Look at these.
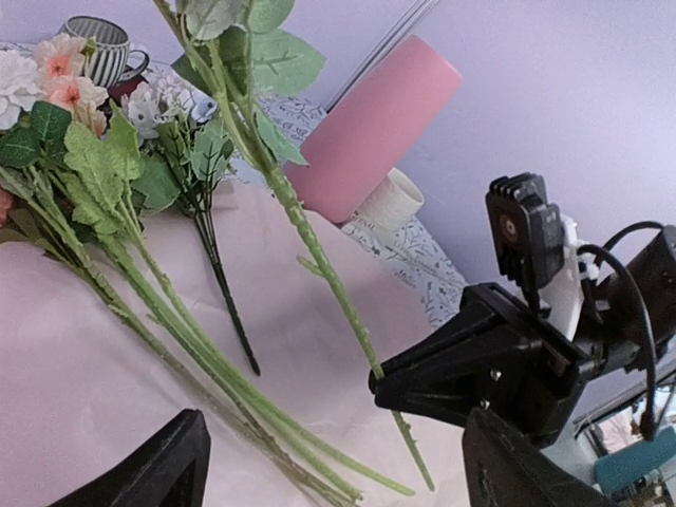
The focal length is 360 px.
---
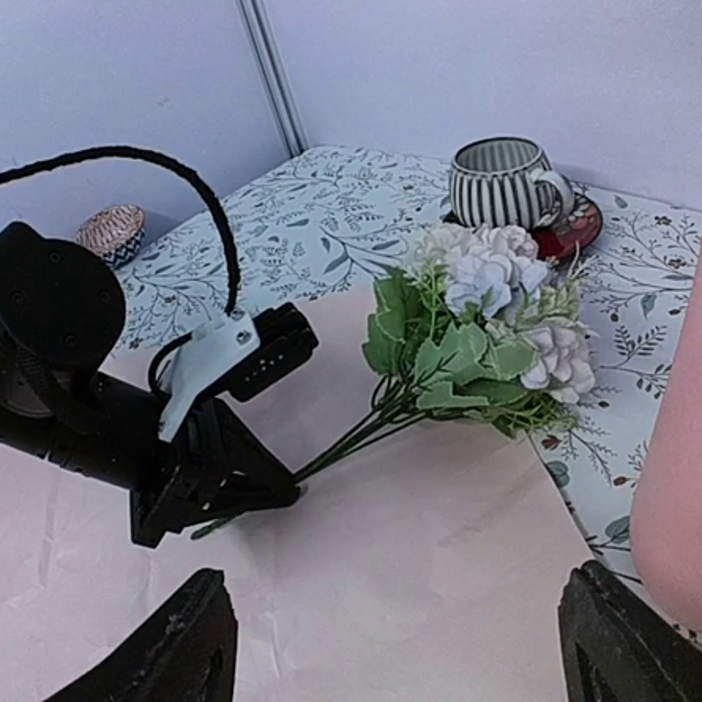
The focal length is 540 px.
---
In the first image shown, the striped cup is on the left.
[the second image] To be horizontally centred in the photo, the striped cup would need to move left.
